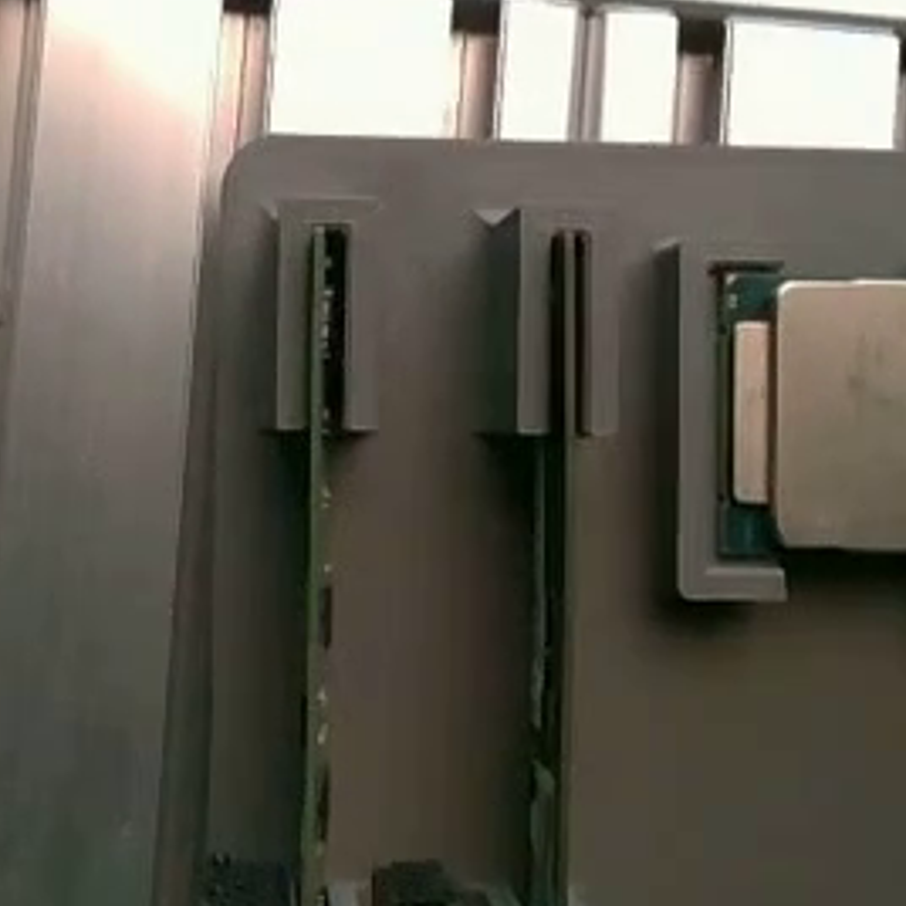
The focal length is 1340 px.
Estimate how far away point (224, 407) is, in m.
0.229
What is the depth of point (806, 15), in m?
0.236
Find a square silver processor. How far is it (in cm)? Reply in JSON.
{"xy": [890, 370], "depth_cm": 21.1}
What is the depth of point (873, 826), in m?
0.224
